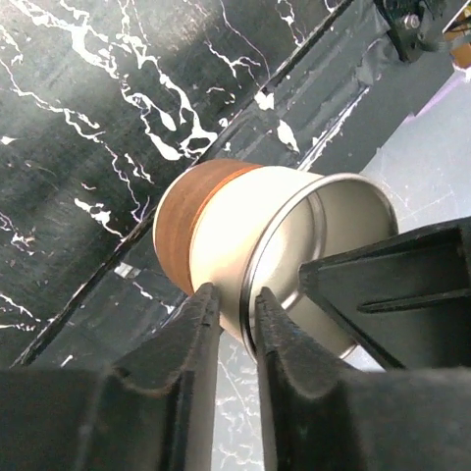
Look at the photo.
**Along the line the hand is pointing, how far ahead of the fingertips does the steel cup near (247, 221) lie?**
2.4 cm along the approach axis.

**what's the side-to-side gap from the fingers to the steel cup near (247, 221)**
It comes to 0.4 cm to the right.

